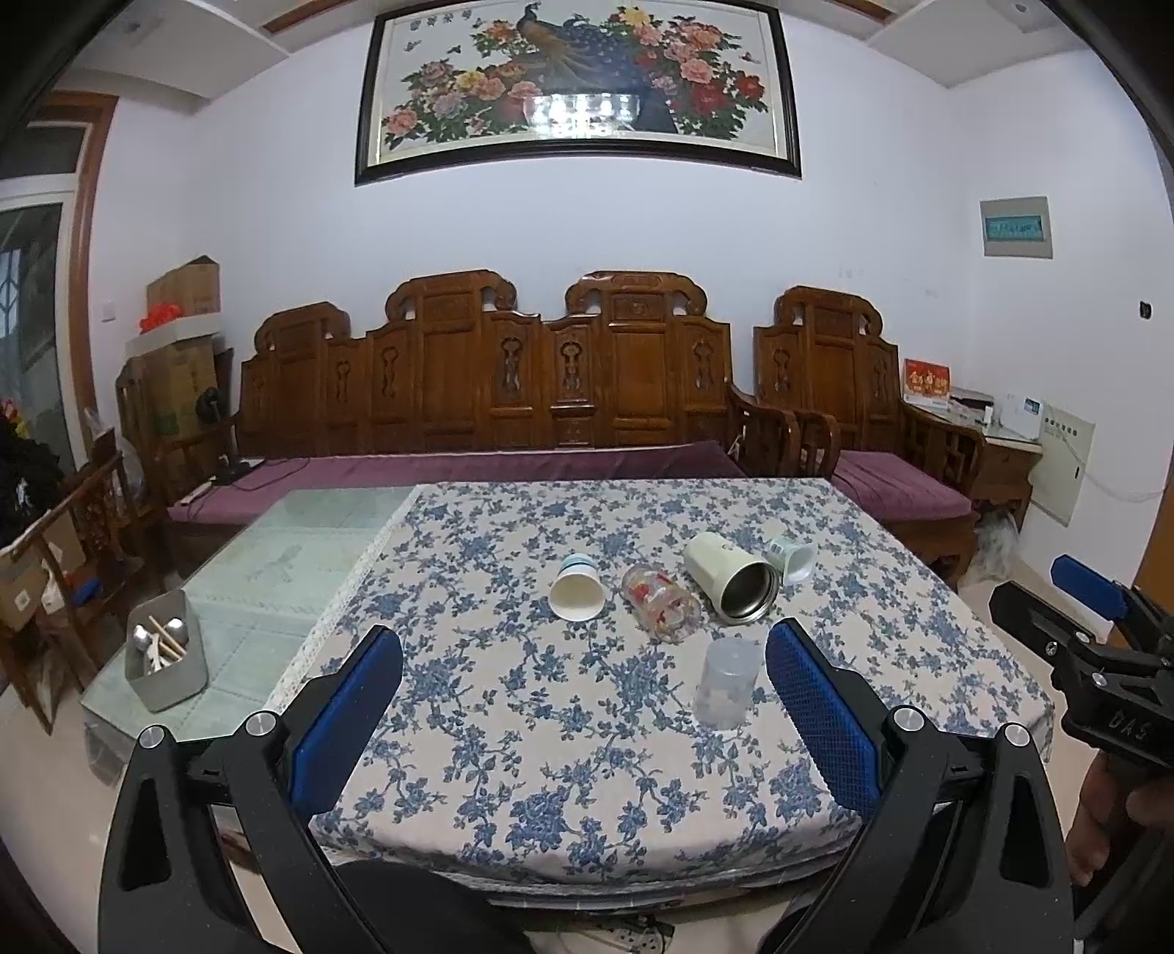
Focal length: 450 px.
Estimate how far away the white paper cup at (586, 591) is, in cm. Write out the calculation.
Real size ≈ 7.0 cm
Edges: (555, 578), (606, 600)
Size in pixels = √((606 - 555)² + (600 - 578)²) = 56 px
Distance = focal length · real size / size in pixels = 450 · 7.0 / 56 = 56.2 cm
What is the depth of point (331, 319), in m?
1.557
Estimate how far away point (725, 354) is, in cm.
158.7
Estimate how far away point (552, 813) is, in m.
0.317
